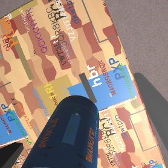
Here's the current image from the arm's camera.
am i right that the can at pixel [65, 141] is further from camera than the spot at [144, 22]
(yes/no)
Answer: no
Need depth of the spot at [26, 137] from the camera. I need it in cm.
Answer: 24.3cm
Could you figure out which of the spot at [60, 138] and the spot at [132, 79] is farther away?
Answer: the spot at [132, 79]
